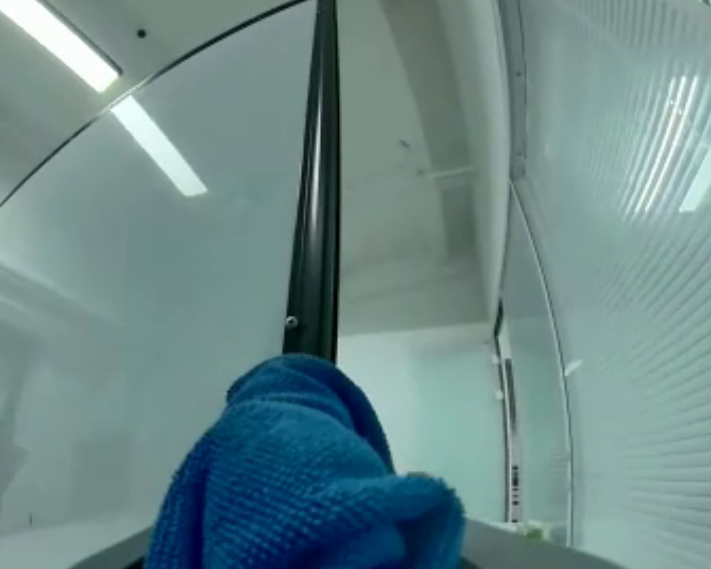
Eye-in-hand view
From where this photo was taken, how far away is the spot at pixel (13, 177)? -> 152 centimeters
From where this photo was taken, how far away is the spot at pixel (506, 408)? -> 250 centimeters
From where this photo was taken, how far away is the spot at pixel (177, 35)? -> 147 centimeters
From where this photo was taken, how far away is the spot at pixel (187, 47)? -> 156 centimeters
